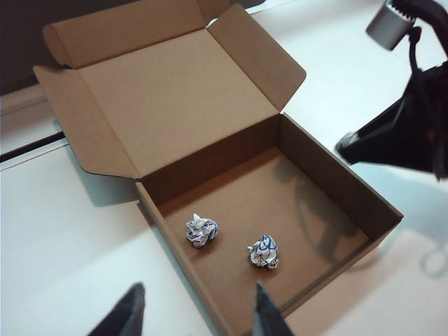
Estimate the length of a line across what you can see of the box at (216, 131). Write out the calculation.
Real size ≈ 24.7 cm
Edges: (139, 192), (300, 67)
Size in the image = sqrt((300 - 139)^2 + (192 - 67)^2) = 204 px
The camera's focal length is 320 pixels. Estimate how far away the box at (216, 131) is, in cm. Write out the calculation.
Depth = focal length * real size / size in the image = 320 * 24.7 / 204 = 38.7 cm
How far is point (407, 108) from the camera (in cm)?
22.7
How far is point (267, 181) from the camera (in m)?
0.410
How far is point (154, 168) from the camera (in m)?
0.344
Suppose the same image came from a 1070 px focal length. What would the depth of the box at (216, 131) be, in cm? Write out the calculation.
Depth = focal length * real size / size in the image = 1070 * 24.7 / 204 = 129.6 cm
